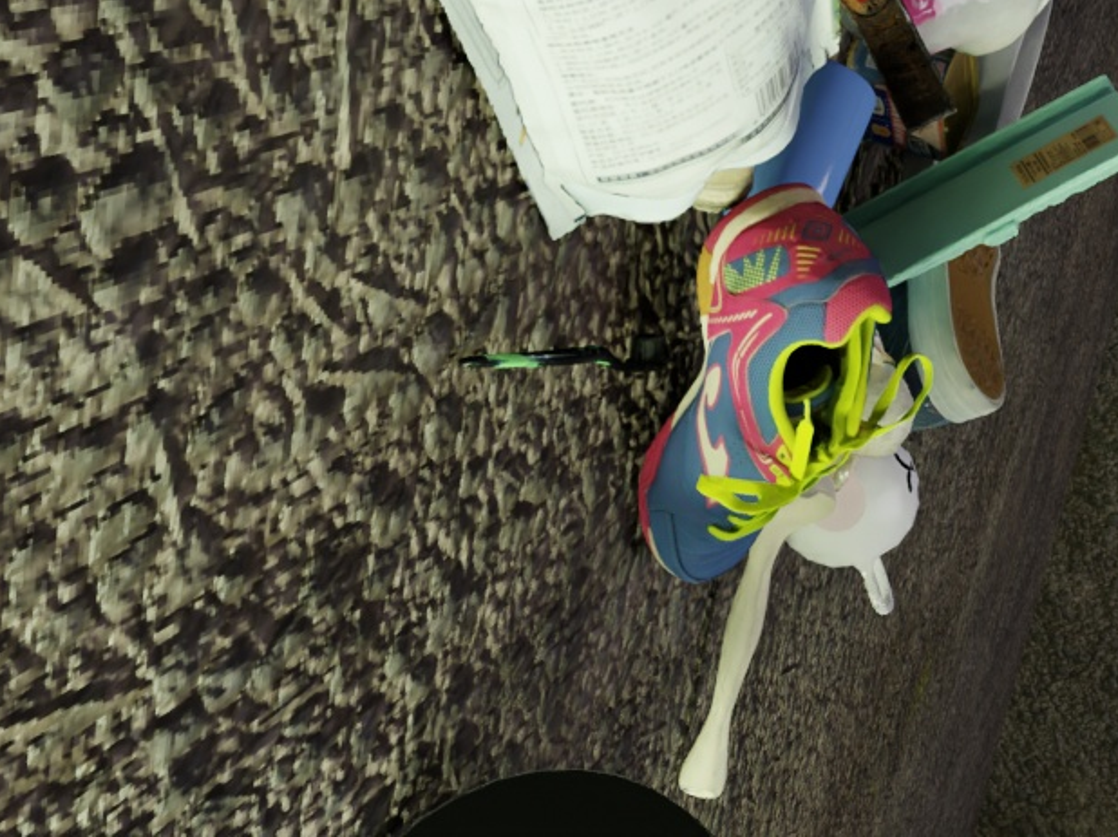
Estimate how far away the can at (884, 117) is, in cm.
93.4
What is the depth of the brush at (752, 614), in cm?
94.5
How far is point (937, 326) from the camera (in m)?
0.99
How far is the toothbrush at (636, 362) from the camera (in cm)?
64.6
